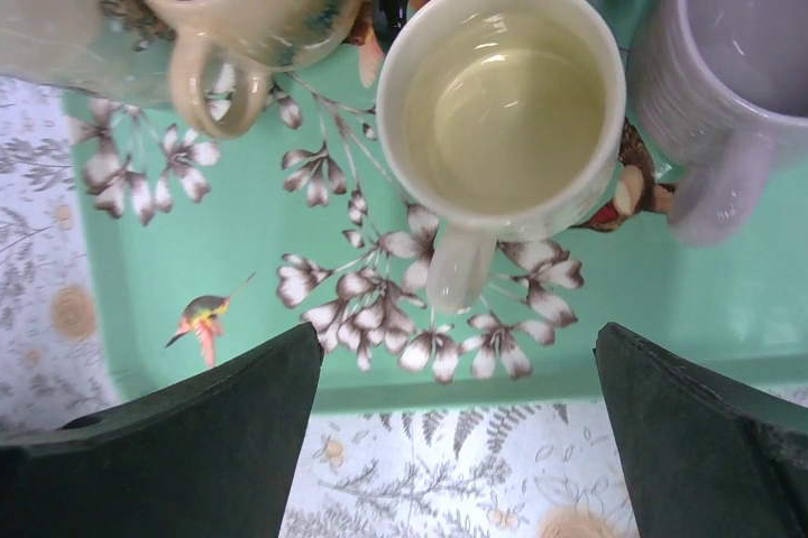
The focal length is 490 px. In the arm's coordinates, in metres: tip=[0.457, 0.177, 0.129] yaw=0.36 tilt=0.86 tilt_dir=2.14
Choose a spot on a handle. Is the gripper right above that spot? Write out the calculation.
Handle: pixel (459, 268)
Going straight down, the gripper lands at: (508, 298)
Gap right in the image ≈ -0.009 m
Gap up in the image ≈ 0.018 m
Image right, in the arm's axes = (cos(yaw), sin(yaw)) = (cos(0.36), sin(0.36)) = (0.936, 0.352)
Image up, in the arm's axes = (-sin(yaw), cos(yaw)) = (-0.352, 0.936)
Move = gap right * image right + gap up * image up = -0.009 * (0.936, 0.352) + 0.018 * (-0.352, 0.936) = (-0.015, 0.014) m
Target = tip + move = (0.457, 0.177) + (-0.015, 0.014) = (0.442, 0.191) m
Distance to move = sqrt((-0.015)^2 + 0.014^2) = 0.021 m
Lined up (within 0.02 m)? 0.021 >= 0.02, so no
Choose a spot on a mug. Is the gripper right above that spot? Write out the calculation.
Mug: pixel (763, 77)
Going straight down, the gripper lands at: (508, 298)
Gap right in the image ≈ 0.123 m
Gap up in the image ≈ 0.108 m
Image right, in the arm's axes = (cos(yaw), sin(yaw)) = (cos(0.36), sin(0.36)) = (0.936, 0.352)
Image up, in the arm's axes = (-sin(yaw), cos(yaw)) = (-0.352, 0.936)
Move = gap right * image right + gap up * image up = 0.123 * (0.936, 0.352) + 0.108 * (-0.352, 0.936) = (0.077, 0.144) m
Target = tip + move = (0.457, 0.177) + (0.077, 0.144) = (0.534, 0.321) m
Distance to move = sqrt(0.077^2 + 0.144^2) = 0.163 m
Lined up (within 0.02 m)? 0.163 >= 0.02, so no
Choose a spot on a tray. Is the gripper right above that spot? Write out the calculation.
Tray: pixel (786, 307)
Going straight down, the gripper lands at: (508, 298)
Gap right in the image ≈ 0.136 m
Gap up in the image ≈ -0.002 m
Image right, in the arm's axes = (cos(yaw), sin(yaw)) = (cos(0.36), sin(0.36)) = (0.936, 0.352)
Image up, in the arm's axes = (-sin(yaw), cos(yaw)) = (-0.352, 0.936)
Move = gap right * image right + gap up * image up = 0.136 * (0.936, 0.352) + (-0.002) * (-0.352, 0.936) = (0.128, 0.046) m
Target = tip + move = (0.457, 0.177) + (0.128, 0.046) = (0.585, 0.223) m
Distance to move = sqrt(0.128^2 + 0.046^2) = 0.136 m
Lined up (within 0.02 m)? 0.136 >= 0.02, so no
